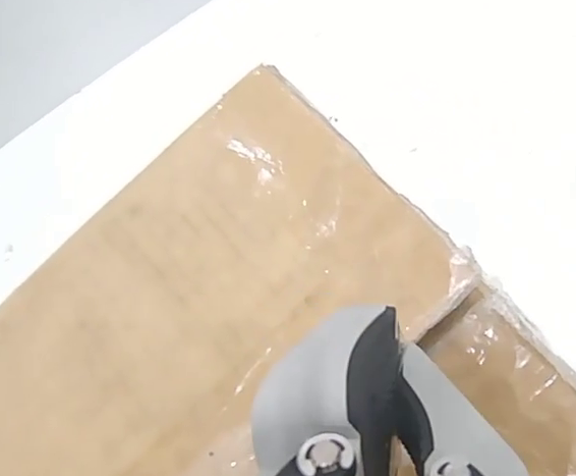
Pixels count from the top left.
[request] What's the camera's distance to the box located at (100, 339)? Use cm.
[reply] 18.4 cm.
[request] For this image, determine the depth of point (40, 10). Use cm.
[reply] 157.2 cm.
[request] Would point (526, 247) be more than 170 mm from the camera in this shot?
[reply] Yes.
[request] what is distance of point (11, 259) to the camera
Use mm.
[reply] 437 mm.
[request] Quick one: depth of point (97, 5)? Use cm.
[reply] 150.9 cm.
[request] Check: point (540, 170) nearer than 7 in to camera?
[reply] No.
